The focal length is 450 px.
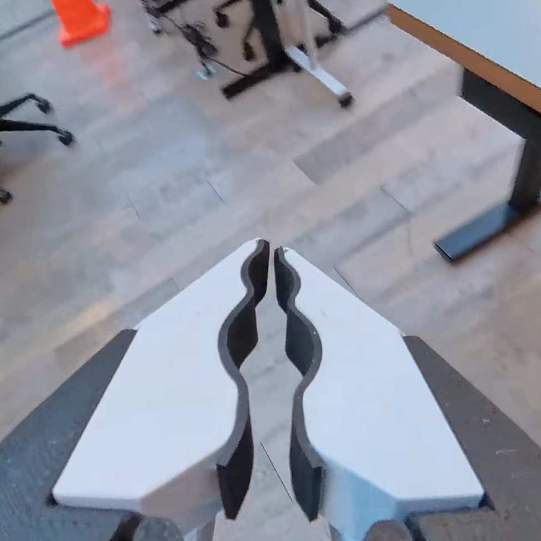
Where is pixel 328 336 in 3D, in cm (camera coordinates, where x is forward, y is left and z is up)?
(9.5, -1.3, -1.4)

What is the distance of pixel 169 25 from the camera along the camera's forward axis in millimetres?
2587

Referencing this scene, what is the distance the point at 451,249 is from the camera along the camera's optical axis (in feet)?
4.163

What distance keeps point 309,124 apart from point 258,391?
109.3 centimetres

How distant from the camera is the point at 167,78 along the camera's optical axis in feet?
7.517

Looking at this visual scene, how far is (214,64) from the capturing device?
223.7 cm

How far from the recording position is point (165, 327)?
97mm

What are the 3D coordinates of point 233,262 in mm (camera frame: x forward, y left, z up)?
(121, 9, 2)

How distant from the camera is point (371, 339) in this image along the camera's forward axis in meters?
0.093

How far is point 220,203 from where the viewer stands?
1698 mm

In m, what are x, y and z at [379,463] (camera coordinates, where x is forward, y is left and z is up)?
(0.067, -0.017, -0.030)

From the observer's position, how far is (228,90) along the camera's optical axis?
79.70 inches

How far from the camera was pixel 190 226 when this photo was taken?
1673 mm
